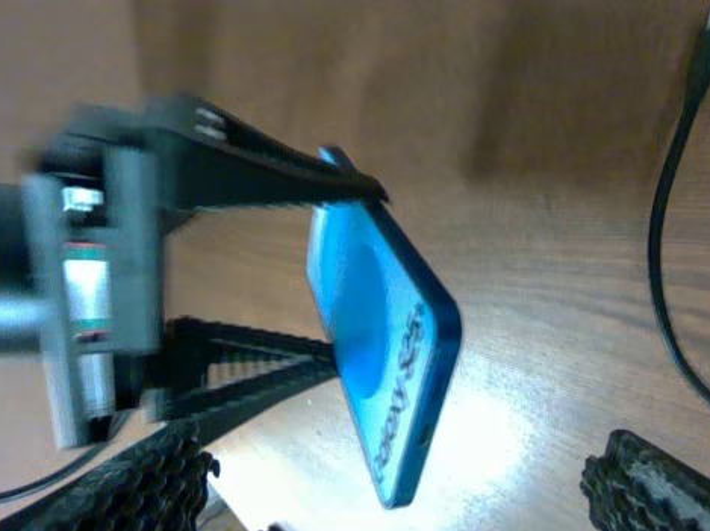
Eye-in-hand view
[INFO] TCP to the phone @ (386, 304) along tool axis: 6.3 centimetres
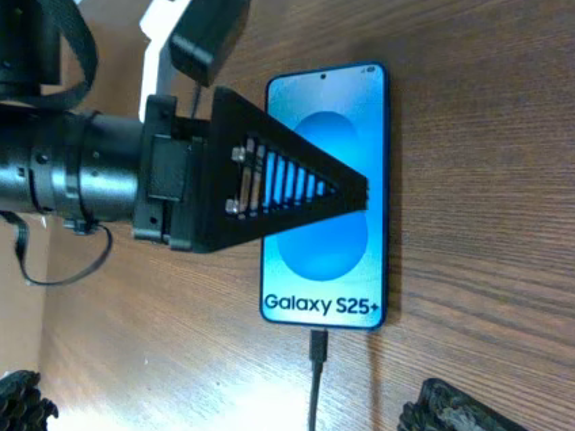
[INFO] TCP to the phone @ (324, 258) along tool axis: 16.8 centimetres
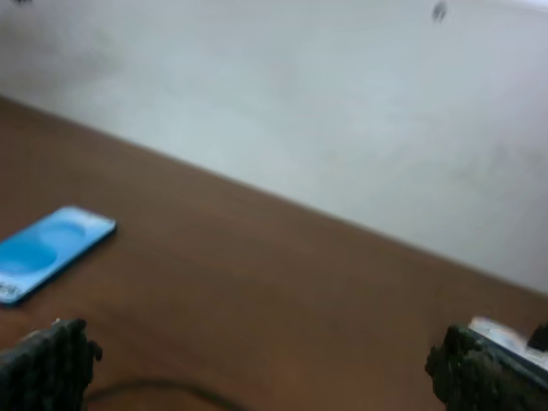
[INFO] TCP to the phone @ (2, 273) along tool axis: 20.6 centimetres
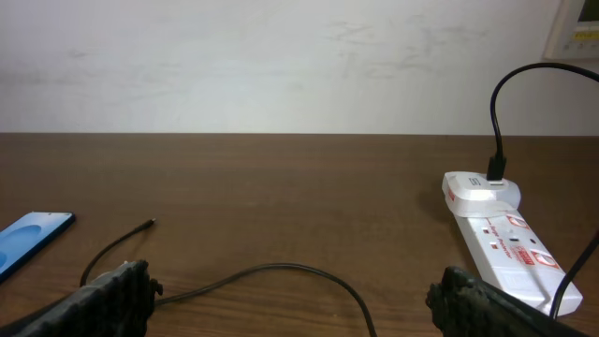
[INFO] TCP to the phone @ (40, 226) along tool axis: 25.1 centimetres
